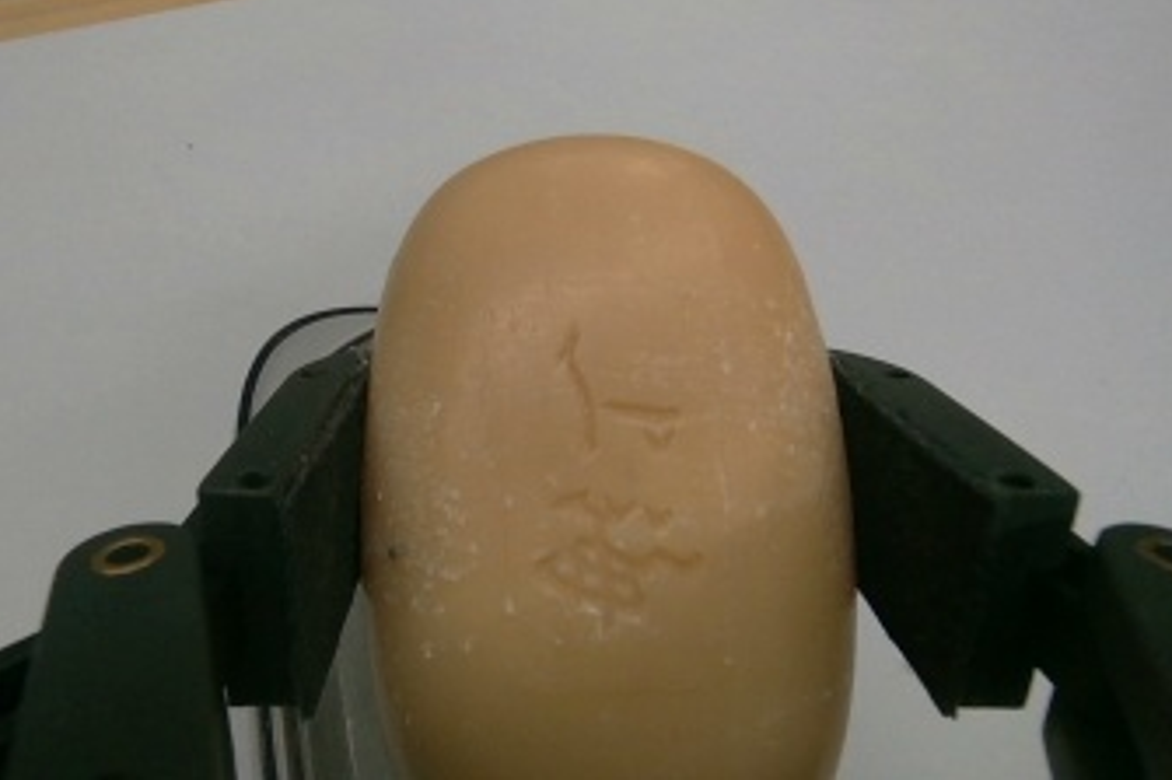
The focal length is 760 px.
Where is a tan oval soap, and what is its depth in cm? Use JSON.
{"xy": [610, 561], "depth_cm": 7.1}
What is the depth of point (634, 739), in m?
0.070
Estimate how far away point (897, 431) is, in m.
0.078
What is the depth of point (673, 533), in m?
0.072
